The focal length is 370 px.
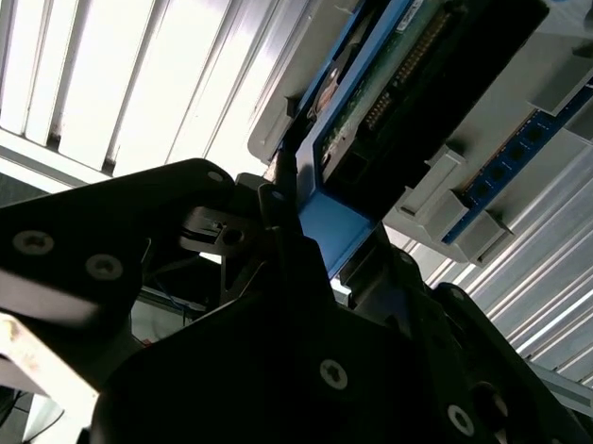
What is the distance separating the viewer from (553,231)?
0.985 feet

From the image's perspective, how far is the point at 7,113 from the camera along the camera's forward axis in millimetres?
246

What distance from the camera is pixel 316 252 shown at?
93mm

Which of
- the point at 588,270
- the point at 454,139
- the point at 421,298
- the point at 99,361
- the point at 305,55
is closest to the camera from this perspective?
the point at 99,361

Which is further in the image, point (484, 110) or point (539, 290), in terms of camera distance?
point (539, 290)

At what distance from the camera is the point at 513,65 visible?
227 millimetres

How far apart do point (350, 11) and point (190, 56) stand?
0.327 feet

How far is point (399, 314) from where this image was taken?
94mm

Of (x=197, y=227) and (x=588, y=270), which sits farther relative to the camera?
(x=588, y=270)

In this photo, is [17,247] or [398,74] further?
[398,74]

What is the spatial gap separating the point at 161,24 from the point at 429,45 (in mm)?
184

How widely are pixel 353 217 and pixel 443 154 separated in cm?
16.5

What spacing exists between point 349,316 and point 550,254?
11.96 inches

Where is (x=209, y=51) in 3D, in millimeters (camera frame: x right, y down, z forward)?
(-54, -105, 227)

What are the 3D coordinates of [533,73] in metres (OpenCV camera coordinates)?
(0.147, -0.093, 0.229)

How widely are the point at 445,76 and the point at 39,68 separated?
9.82 inches

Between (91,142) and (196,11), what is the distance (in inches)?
4.61

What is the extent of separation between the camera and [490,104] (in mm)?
239

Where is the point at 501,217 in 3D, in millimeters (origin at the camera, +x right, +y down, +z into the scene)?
(158, -4, 287)

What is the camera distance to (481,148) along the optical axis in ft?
0.84

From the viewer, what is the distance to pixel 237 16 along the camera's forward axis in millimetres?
217

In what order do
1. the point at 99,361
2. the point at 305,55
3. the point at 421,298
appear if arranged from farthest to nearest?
the point at 305,55
the point at 421,298
the point at 99,361

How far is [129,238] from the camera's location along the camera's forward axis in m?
0.07
